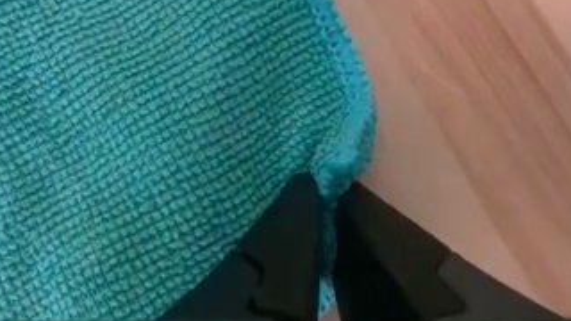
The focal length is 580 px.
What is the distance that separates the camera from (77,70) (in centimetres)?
11.3

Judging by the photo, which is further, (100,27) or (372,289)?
(100,27)

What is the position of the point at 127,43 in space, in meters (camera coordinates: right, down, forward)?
(-0.032, -0.024, 0.115)

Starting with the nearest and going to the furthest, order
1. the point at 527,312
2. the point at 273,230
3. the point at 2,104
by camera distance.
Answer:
1. the point at 527,312
2. the point at 273,230
3. the point at 2,104

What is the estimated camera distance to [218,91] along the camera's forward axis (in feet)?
0.373

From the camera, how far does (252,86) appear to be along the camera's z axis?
115 millimetres

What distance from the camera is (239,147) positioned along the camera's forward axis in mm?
115

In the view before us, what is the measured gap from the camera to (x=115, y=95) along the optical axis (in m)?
0.114

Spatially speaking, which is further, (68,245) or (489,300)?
(68,245)

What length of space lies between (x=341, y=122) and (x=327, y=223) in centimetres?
2.7

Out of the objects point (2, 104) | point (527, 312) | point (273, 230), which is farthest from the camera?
point (2, 104)

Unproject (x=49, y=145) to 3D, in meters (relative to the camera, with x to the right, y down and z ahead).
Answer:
(-0.047, -0.003, 0.113)

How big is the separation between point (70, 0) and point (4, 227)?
0.153 feet

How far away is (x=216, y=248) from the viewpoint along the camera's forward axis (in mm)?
114

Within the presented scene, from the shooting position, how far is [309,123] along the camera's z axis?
0.116 m

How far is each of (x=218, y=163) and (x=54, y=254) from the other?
0.117ft

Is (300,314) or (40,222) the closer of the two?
(300,314)

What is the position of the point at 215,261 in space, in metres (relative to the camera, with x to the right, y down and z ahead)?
(-0.014, 0.019, 0.114)

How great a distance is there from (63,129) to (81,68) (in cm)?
1.3

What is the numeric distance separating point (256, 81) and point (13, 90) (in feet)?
0.158

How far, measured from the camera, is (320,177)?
0.110m

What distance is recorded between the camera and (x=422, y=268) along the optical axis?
71 millimetres
